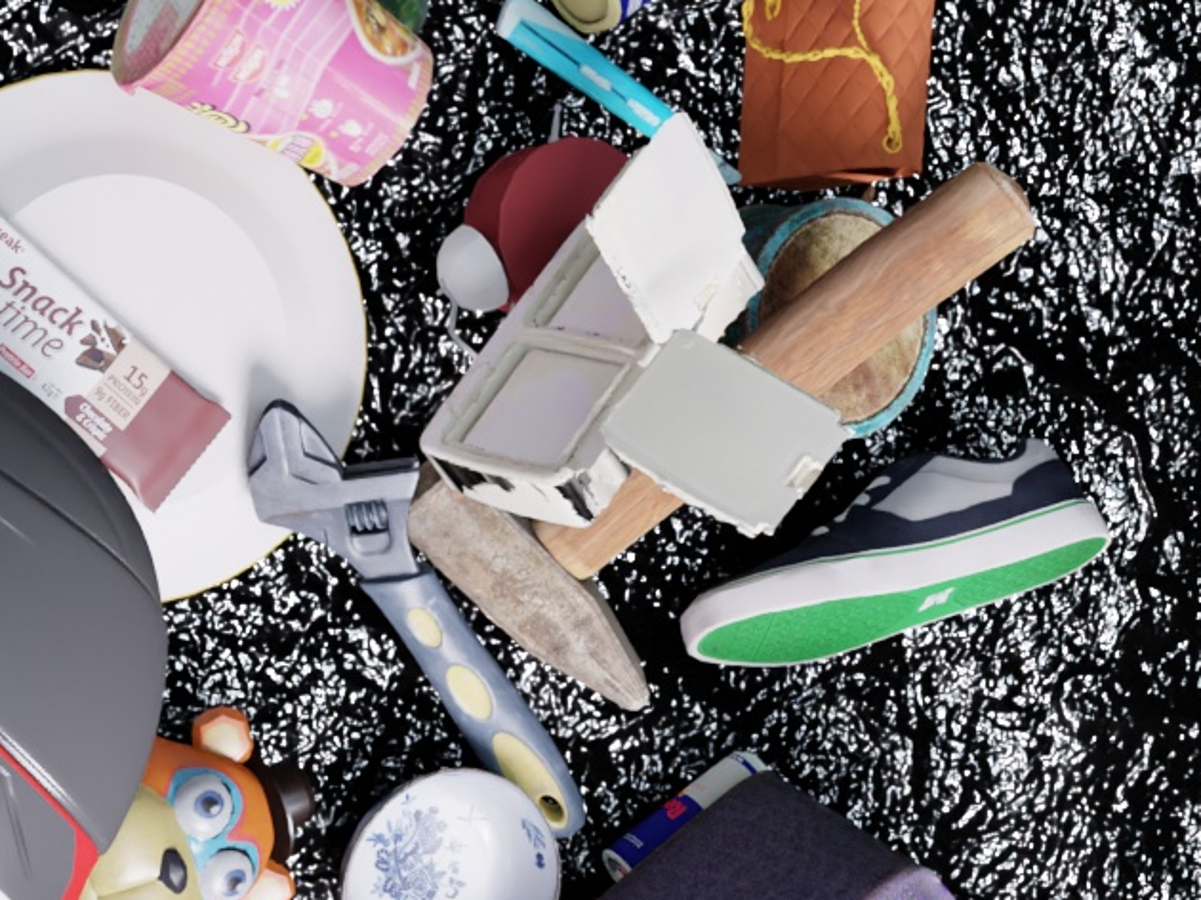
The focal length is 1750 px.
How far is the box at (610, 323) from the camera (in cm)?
68.9
